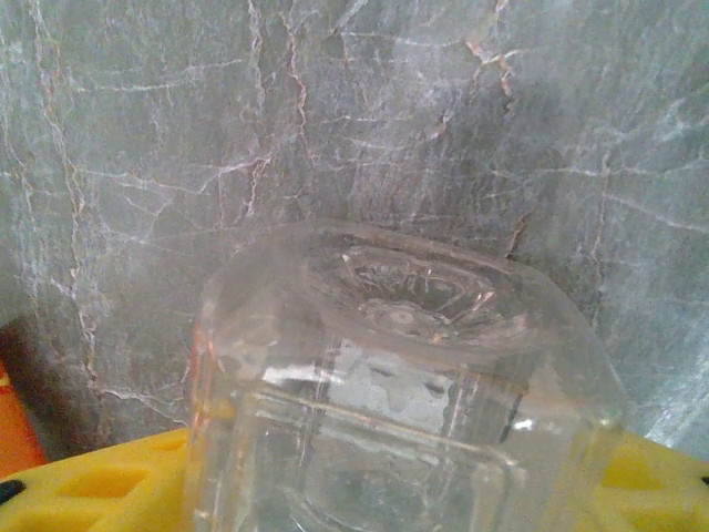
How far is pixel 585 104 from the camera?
0.084 metres

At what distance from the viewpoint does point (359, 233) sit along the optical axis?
4.03 inches

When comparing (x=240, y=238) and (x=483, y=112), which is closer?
(x=483, y=112)

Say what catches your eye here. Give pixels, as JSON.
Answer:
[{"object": "clear bottle", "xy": [399, 366]}]

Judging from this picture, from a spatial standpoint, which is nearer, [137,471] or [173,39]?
[137,471]

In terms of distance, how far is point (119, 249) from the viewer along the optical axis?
0.125m

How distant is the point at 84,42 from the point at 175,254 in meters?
0.058

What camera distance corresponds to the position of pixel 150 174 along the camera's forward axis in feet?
0.379

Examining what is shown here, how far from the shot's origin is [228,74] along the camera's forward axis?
10.2 centimetres

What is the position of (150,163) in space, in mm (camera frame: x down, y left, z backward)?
(-27, 53, -115)

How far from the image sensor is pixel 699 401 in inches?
3.64

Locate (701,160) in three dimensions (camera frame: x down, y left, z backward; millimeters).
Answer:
(-20, -66, -81)

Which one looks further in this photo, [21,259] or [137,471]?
[21,259]

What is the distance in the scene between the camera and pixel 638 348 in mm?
93

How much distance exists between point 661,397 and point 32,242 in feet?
0.573

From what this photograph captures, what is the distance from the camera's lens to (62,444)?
6.11 inches

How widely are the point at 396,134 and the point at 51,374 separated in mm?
139

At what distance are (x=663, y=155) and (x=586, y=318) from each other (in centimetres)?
3.6
